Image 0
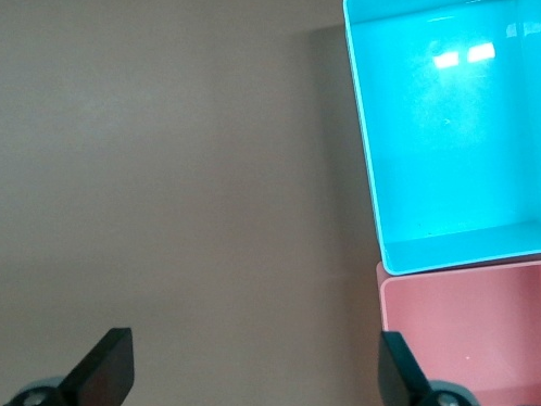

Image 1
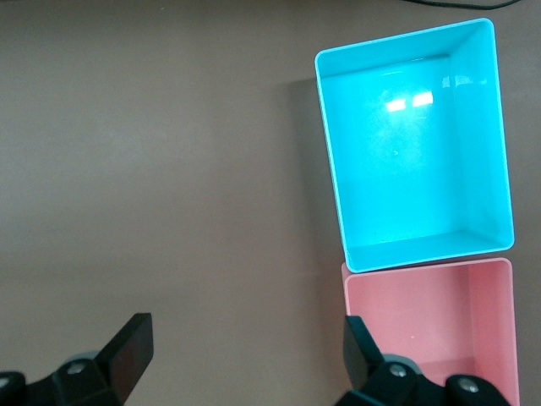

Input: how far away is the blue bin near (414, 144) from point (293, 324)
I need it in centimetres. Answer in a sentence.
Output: A straight line from point (293, 324) to the blue bin near (414, 144) would be 39 cm long.
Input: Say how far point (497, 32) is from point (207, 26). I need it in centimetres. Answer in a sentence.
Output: A string stretched from point (497, 32) to point (207, 26) would measure 48 cm.
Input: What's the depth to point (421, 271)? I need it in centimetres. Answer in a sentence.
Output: From where the picture was taken, point (421, 271) is about 57 cm away.
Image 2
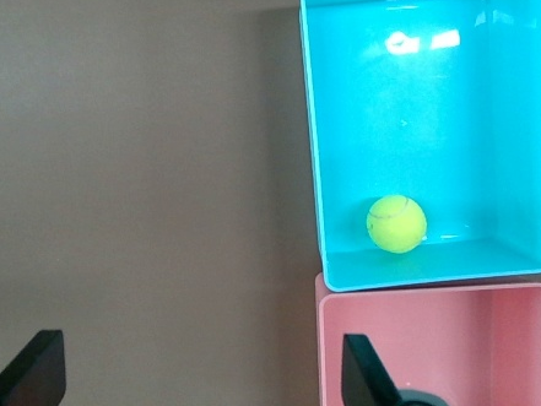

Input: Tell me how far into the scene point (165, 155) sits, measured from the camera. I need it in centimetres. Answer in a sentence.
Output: From where the picture was taken, point (165, 155) is about 57 cm away.
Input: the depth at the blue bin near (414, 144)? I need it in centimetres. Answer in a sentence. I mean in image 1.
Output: The blue bin near (414, 144) lies at roughly 56 cm from the camera.
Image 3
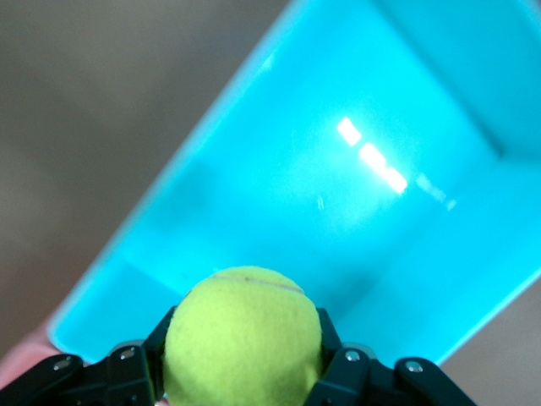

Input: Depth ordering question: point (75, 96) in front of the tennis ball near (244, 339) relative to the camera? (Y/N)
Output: N
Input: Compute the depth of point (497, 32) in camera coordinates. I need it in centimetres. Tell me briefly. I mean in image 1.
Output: The image puts point (497, 32) at a depth of 53 cm.
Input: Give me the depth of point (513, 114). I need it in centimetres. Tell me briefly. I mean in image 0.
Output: In camera coordinates, point (513, 114) has a depth of 54 cm.
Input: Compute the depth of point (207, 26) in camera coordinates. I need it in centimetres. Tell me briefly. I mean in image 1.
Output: Point (207, 26) is at a depth of 56 cm.
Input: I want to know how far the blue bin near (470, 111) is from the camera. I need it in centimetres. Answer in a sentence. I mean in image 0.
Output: The distance between the camera and the blue bin near (470, 111) comes out to 54 cm.
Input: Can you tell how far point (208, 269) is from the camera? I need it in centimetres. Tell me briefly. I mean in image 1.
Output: The distance between the lens and point (208, 269) is 60 cm.
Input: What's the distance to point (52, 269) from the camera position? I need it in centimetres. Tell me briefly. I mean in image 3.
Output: The distance from the camera to point (52, 269) is 29 cm.
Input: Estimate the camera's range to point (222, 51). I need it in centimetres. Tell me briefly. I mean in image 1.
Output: Along the camera's viewing axis, point (222, 51) is 56 cm out.
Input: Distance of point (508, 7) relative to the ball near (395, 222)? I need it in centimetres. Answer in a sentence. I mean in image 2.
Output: The vector from the ball near (395, 222) to point (508, 7) has a length of 27 cm.
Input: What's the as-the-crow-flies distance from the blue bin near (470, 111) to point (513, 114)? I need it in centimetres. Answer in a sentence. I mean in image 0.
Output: Measured point to point, the blue bin near (470, 111) and point (513, 114) are 6 cm apart.
